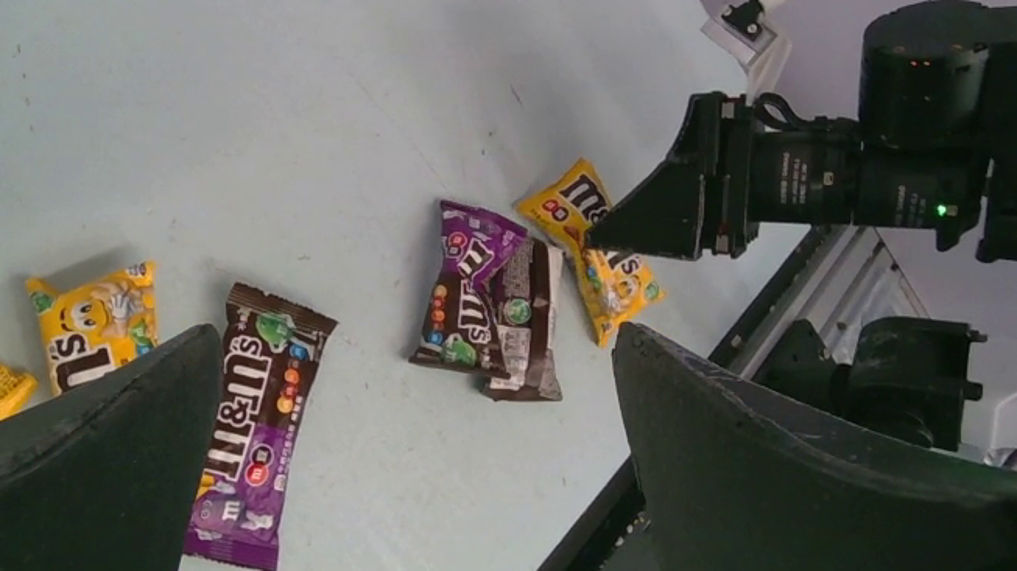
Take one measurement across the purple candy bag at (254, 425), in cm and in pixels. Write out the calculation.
True size ≈ 13.3 cm
Endpoints: (221, 560), (285, 300)
Apparent size = sqrt((285 - 221)^2 + (560 - 300)^2) = 268 px
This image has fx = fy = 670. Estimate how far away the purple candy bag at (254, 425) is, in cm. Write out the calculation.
Depth = focal length * true size / apparent size = 670 * 13.3 / 268 = 33.2 cm
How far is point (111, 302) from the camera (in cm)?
31.5
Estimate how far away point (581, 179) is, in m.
0.507
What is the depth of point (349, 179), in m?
0.434
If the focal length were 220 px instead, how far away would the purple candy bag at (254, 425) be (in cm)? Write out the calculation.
Depth = focal length * true size / apparent size = 220 * 13.3 / 268 = 10.9 cm
